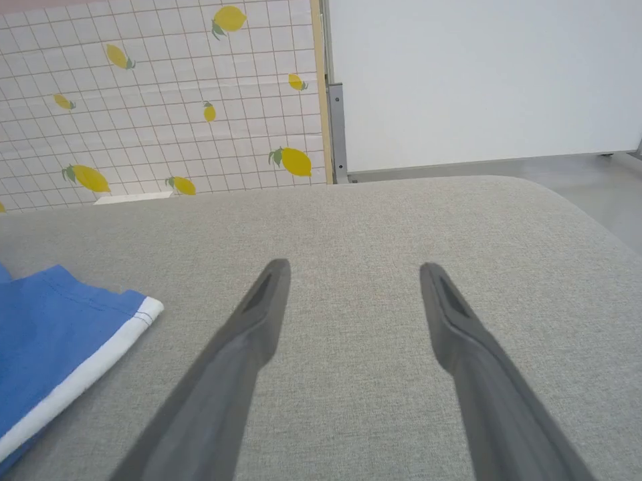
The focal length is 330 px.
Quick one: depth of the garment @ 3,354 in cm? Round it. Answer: ~24 centimeters
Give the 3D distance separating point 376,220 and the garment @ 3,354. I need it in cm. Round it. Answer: ~34 centimeters
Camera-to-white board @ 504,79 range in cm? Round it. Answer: ~99 centimeters
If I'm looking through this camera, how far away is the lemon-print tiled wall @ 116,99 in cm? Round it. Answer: ~85 centimeters
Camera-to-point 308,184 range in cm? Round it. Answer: ~99 centimeters
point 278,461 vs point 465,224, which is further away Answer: point 465,224
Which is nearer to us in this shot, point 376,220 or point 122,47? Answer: point 376,220
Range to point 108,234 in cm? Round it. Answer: ~39 centimeters
